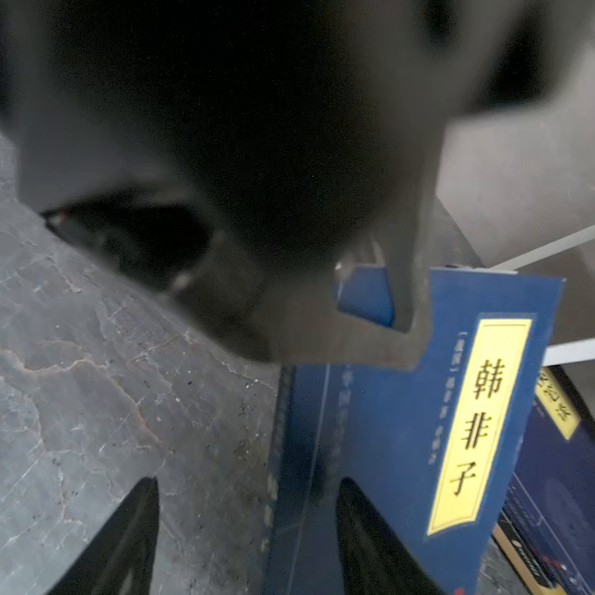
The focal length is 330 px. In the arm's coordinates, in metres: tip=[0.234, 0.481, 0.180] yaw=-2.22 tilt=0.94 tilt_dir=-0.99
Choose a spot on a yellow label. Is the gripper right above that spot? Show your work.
Yellow label: pixel (492, 368)
Where the gripper would land: (146, 466)
Offset right in the image ≈ 0.101 m
Offset up in the image ≈ 0.037 m
Image right, in the arm's axes = (cos(yaw), sin(yaw)) = (cos(-2.22), sin(-2.22)) = (-0.605, -0.797)
Image up, in the arm's axes = (-sin(yaw), cos(yaw)) = (0.797, -0.605)
Move = offset right * image right + offset up * image up = 0.101 * (-0.605, -0.797) + 0.037 * (0.797, -0.605) = (-0.032, -0.103) m
Goal = tip + move = (0.234, 0.481) + (-0.032, -0.103) = (0.202, 0.378) m
Length of the move = sqrt((-0.032)^2 + (-0.103)^2) = 0.108 m
Lined up (within 0.02 m)? 0.108 >= 0.02, so no
